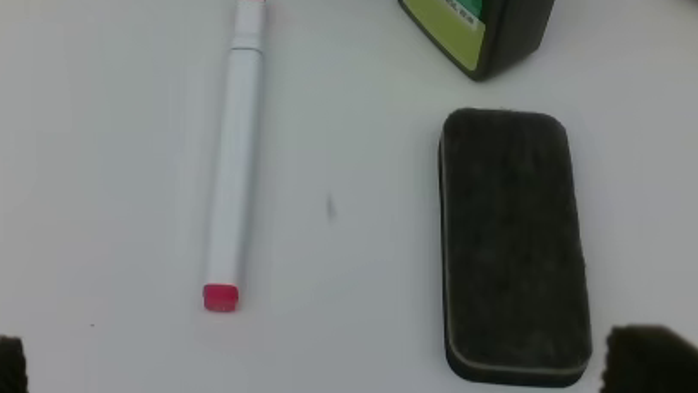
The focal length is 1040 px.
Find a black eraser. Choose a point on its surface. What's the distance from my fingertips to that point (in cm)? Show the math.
Where the fingertips would meet: at (313, 363), depth ≈ 12.4 cm
Black eraser: at (513, 244), depth ≈ 38.3 cm
Ahead = object depth - fingertip depth = 38.3 - 12.4 = 25.9 cm
Right of the fingertips ≈ 8.0 cm
Down from the fingertips ≈ 1.9 cm
Total distance = √(ahead² + right² + down²) = √(25.9² + 8.0² + 1.9²) = 27.2 cm
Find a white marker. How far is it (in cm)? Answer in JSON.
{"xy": [232, 148], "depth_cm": 42.1}
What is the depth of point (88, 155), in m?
0.424
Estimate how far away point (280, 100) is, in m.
0.444
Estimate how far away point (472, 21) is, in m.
0.416
